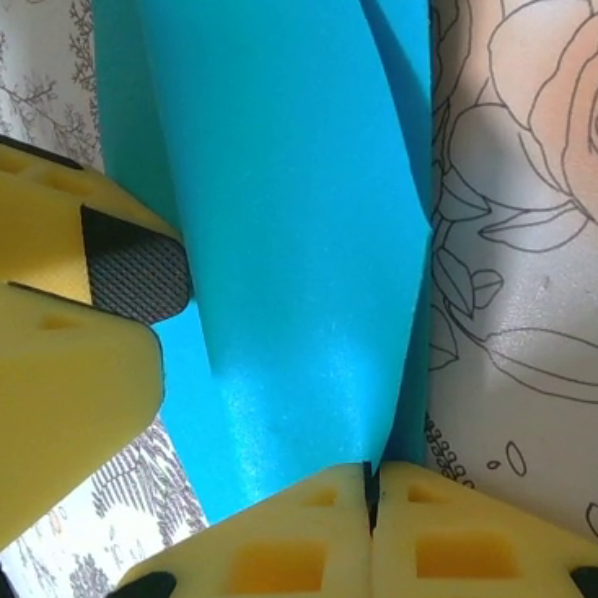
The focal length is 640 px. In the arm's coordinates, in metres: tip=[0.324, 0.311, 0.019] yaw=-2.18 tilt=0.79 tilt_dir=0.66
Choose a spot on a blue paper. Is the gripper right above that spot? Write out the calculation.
Blue paper: pixel (299, 204)
Going straight down, the gripper lands at: (402, 476)
Offset right in the picture: about -0.014 m
Offset up in the picture: about 0.043 m
Picture right, in the arm's axes = (cos(yaw), sin(yaw)) = (cos(-2.18), sin(-2.18)) = (-0.572, -0.820)
Picture up, in the arm's axes = (-sin(yaw), cos(yaw)) = (0.820, -0.572)
Move = offset right * picture right + offset up * picture up = -0.014 * (-0.572, -0.820) + 0.043 * (0.820, -0.572) = (0.043, -0.013) m
Target = tip + move = (0.324, 0.311) + (0.043, -0.013) = (0.367, 0.298) m
Length of the move = sqrt(0.043^2 + (-0.013)^2) = 0.045 m
Lined up (within 0.02 m)? 0.045 >= 0.02, so no
